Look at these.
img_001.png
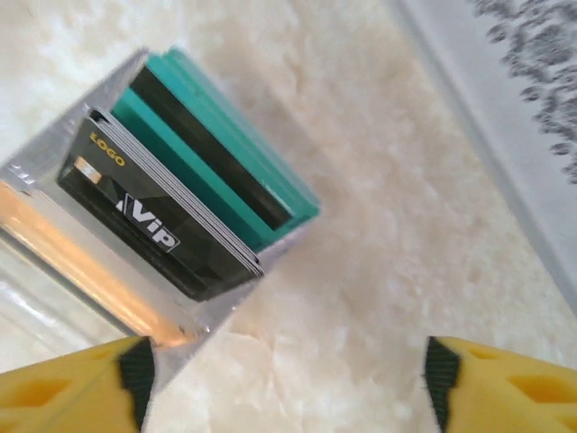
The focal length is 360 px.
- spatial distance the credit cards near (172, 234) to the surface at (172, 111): 5 cm
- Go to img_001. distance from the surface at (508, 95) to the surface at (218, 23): 26 cm
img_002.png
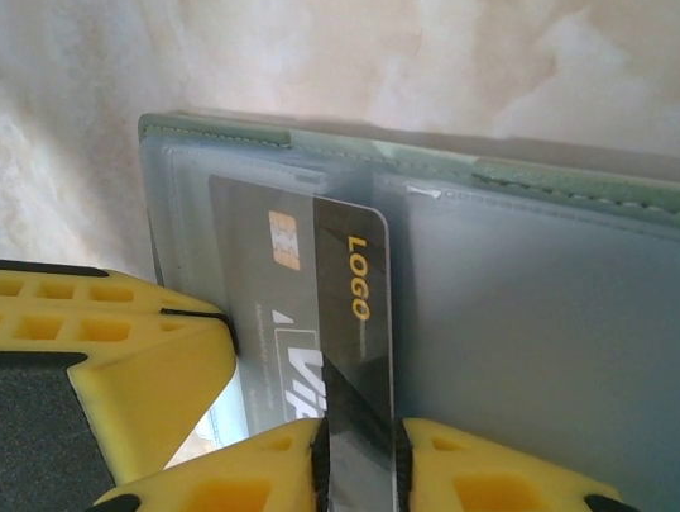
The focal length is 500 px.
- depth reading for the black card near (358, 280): 9 cm
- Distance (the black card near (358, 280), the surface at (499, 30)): 5 cm
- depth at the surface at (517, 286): 8 cm
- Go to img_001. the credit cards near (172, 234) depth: 14 cm
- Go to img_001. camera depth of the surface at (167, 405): 19 cm
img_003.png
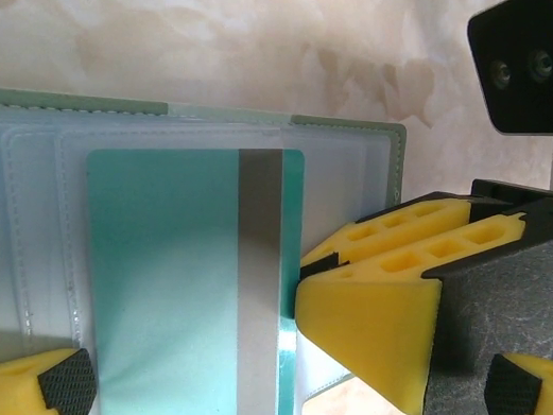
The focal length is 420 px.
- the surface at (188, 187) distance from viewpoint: 10 cm
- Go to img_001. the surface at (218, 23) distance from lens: 22 cm
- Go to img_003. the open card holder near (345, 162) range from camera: 15 cm
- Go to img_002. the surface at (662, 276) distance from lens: 6 cm
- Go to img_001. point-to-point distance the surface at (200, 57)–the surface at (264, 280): 14 cm
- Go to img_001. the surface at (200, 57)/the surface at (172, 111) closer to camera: the surface at (172, 111)
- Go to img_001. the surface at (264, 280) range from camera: 22 cm
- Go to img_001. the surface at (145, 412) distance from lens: 9 cm
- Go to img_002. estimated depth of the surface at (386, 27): 8 cm
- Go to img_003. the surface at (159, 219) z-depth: 10 cm
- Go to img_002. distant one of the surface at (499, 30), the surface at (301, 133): the surface at (301, 133)
